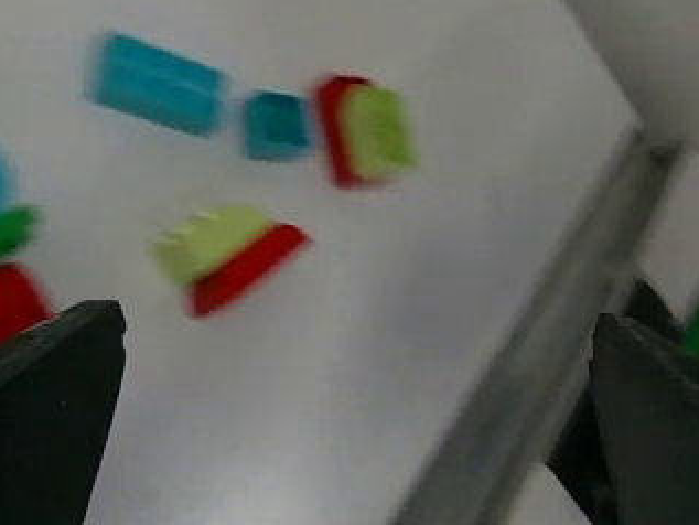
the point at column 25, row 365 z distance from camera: 11.5 centimeters
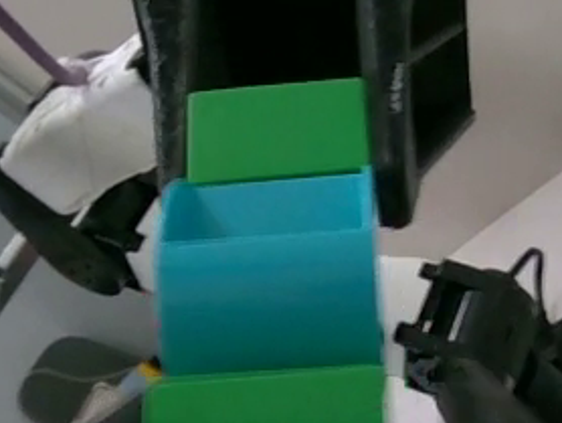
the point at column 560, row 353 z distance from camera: 56.6 centimeters
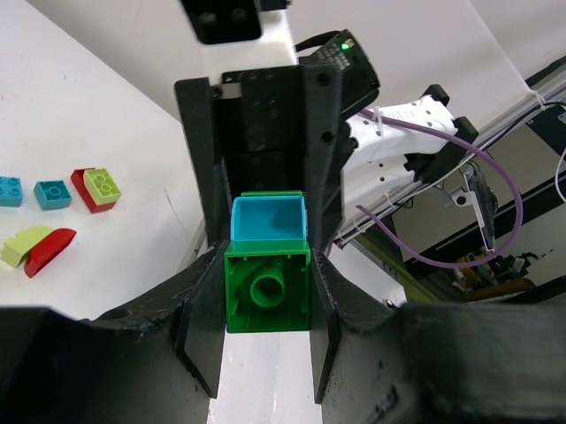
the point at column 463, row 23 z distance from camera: 62.5 centimeters
